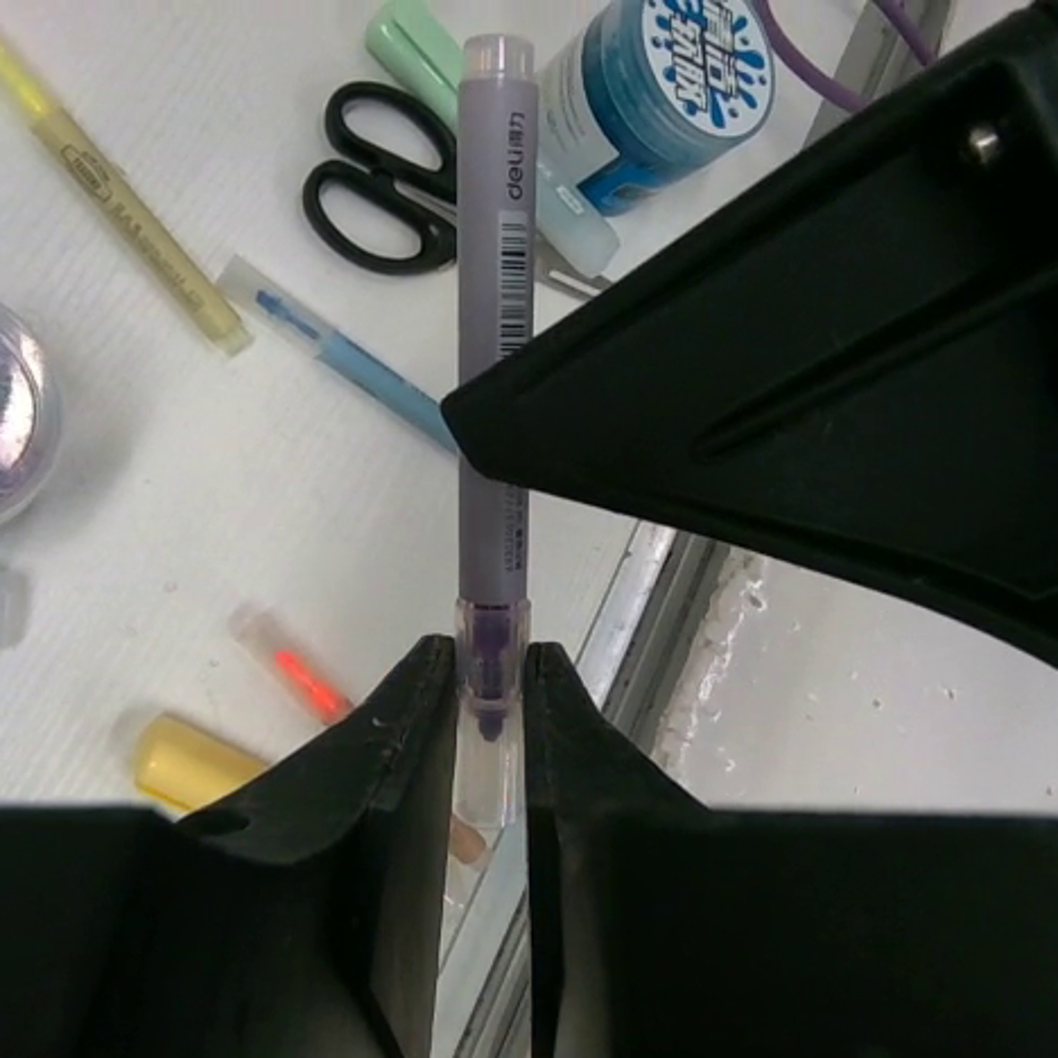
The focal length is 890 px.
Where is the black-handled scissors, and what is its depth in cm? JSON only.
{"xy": [380, 175], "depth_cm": 29.9}
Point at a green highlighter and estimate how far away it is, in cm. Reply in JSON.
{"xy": [405, 39], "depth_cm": 29.8}
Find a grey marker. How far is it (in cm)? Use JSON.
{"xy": [496, 91], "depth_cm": 11.7}
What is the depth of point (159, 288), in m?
0.268
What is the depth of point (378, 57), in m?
0.304
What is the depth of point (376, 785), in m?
0.086
